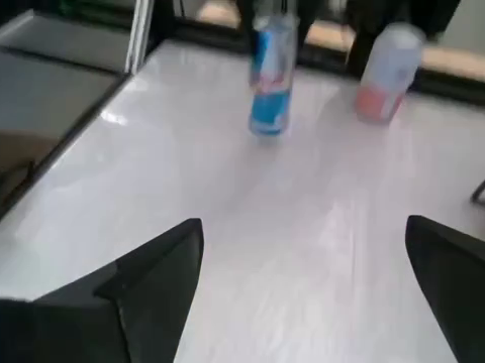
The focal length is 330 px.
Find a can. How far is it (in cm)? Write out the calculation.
Position in the image: (395, 54)
Edges: (368, 61), (412, 82)
Span in the image = sqrt((412 - 368)**2 + (82 - 61)**2) = 49 px
True span ~ 6.6 cm
Depth = focal length * true span / span in the image = 330 * 6.6 / 49 = 44.4 cm
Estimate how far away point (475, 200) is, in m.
0.412
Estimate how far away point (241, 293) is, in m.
0.315
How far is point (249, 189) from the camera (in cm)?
39.5
